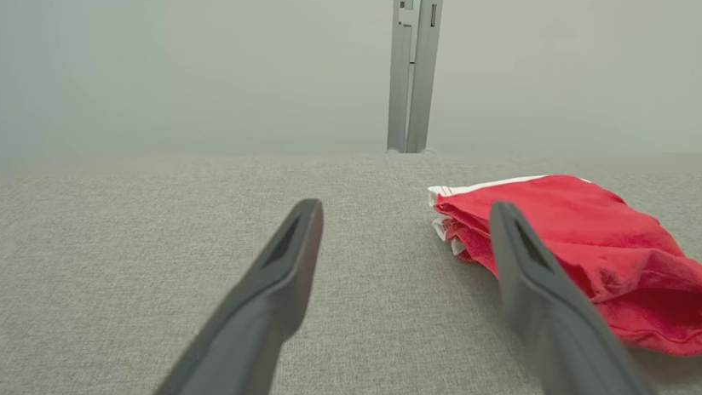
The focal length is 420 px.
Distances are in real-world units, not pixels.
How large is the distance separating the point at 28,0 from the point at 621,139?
1.084 metres

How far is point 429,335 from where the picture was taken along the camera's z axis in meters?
0.247

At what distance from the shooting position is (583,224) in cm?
25.9

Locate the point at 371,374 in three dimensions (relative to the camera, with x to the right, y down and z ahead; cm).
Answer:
(1.1, 9.7, 22.8)

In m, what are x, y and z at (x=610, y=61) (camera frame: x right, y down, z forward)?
(0.484, -0.254, 0.722)

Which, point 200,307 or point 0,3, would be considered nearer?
point 200,307

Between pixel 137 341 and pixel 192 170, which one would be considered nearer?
pixel 137 341

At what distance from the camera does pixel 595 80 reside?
741 mm

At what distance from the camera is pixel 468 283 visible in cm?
28.1

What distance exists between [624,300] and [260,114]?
0.665 metres

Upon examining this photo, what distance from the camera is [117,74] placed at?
71.8cm

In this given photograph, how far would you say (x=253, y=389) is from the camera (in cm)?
6.8

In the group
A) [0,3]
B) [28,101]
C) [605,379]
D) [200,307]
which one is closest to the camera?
[605,379]

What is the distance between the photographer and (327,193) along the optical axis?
38.8 cm

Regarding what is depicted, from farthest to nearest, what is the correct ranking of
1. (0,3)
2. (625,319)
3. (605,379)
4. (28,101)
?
(28,101)
(0,3)
(625,319)
(605,379)

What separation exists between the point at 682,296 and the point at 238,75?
0.689 metres

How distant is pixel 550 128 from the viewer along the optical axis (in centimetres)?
78.9

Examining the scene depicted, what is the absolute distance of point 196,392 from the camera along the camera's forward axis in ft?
0.200

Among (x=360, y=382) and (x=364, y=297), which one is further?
(x=364, y=297)

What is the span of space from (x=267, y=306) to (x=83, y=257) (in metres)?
0.299

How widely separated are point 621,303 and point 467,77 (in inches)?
23.53

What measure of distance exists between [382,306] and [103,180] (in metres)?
0.312

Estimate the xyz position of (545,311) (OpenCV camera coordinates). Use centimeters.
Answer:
(3.8, 2.2, 7.7)
